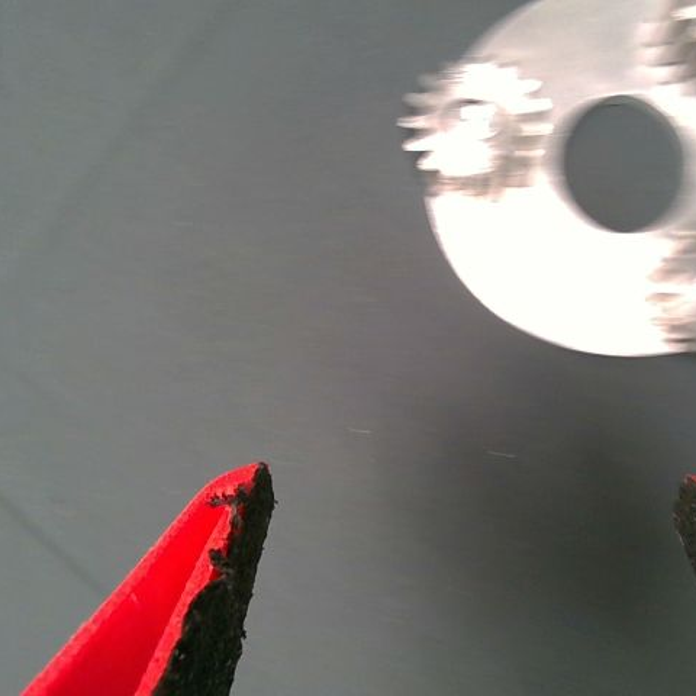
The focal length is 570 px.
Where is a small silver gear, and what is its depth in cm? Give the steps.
Location: (479, 122)
Edge pixels: (405, 128), (553, 128)
Size in the image = 553 - 405 = 148 px
Physical size ≈ 5.5 cm
Depth = focal length × physical size / size in the image = 570 × 5.5 / 148 = 21.2 cm
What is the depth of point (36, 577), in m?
0.218
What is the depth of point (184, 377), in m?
0.217
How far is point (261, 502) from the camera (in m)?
0.089
